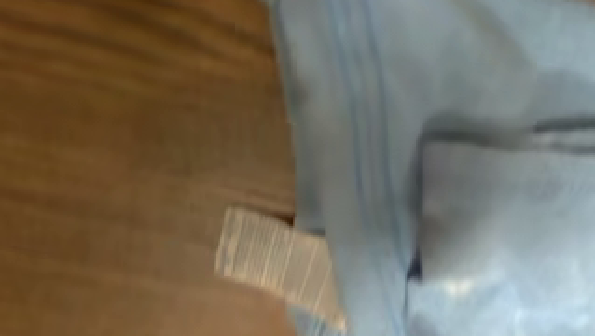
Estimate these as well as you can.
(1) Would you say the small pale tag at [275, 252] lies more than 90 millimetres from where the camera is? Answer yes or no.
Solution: Yes.
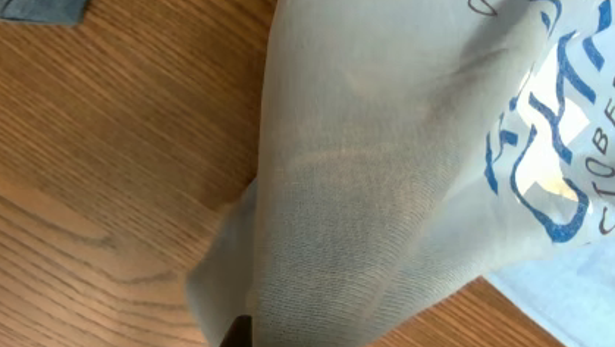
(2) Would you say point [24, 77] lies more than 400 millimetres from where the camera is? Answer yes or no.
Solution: No.
